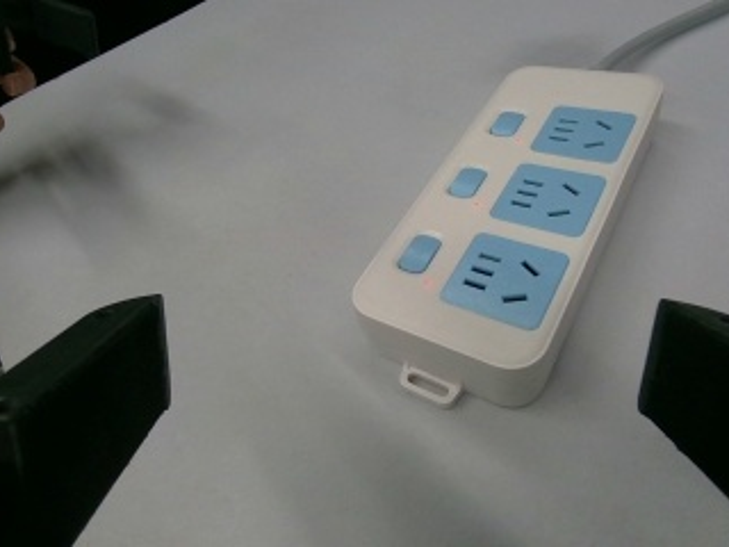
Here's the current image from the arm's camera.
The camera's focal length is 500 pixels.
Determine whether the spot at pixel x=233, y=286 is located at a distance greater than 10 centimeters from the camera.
yep
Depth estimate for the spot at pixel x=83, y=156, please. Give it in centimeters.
36.8 centimeters
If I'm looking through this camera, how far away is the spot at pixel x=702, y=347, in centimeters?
7.9 centimeters
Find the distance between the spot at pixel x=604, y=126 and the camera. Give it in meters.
0.208 meters
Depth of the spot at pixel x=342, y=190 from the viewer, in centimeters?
26.6 centimeters
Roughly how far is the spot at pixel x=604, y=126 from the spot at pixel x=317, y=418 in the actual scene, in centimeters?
16.6 centimeters
